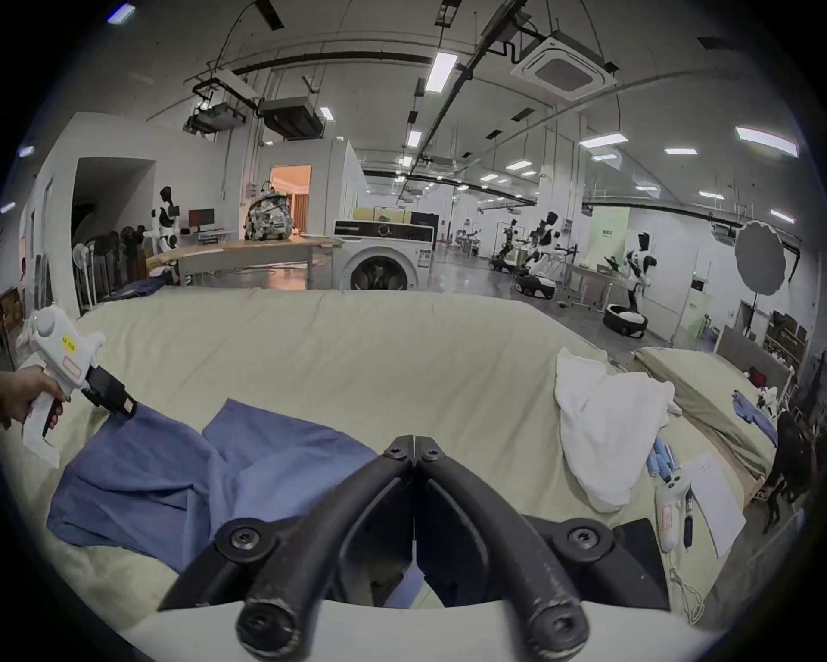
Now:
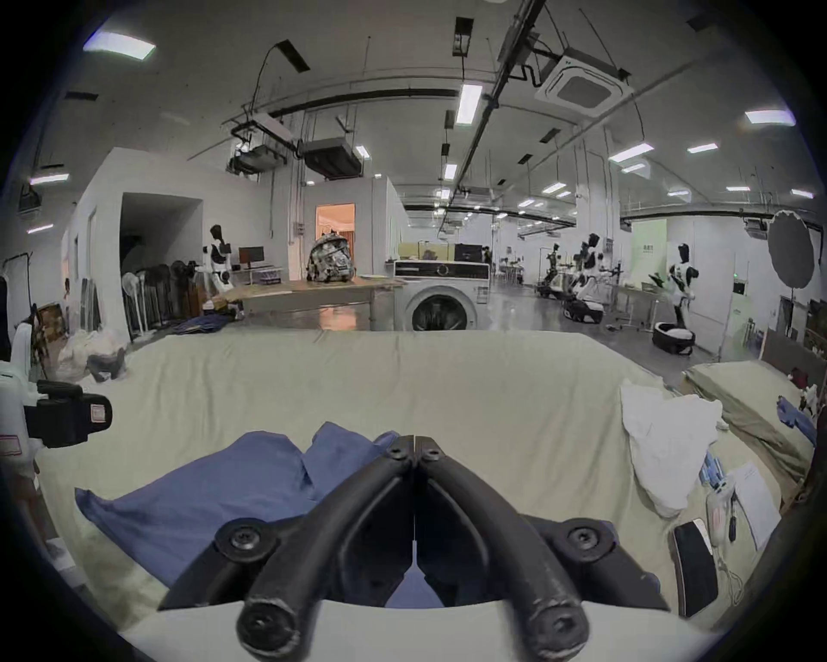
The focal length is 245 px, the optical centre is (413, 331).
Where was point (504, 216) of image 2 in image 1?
[465, 189]
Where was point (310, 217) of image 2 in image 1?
[264, 179]
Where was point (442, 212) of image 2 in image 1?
[403, 180]
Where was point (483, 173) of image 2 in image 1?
[449, 144]
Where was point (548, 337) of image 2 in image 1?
[487, 302]
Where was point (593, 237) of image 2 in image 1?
[552, 215]
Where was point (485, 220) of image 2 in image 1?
[446, 191]
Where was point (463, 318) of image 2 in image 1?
[404, 281]
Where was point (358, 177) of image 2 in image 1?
[318, 138]
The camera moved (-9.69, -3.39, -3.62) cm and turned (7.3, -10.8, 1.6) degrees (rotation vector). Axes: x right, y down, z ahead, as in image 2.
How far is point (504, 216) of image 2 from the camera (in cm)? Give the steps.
Same point in image 1: (465, 189)
Lens distortion: too large to triangulate
Depth by eye ≈ 682.8 cm
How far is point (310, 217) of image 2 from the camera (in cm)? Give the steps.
Same point in image 1: (264, 179)
Lens distortion: too large to triangulate
Depth by eye ≈ 589.8 cm
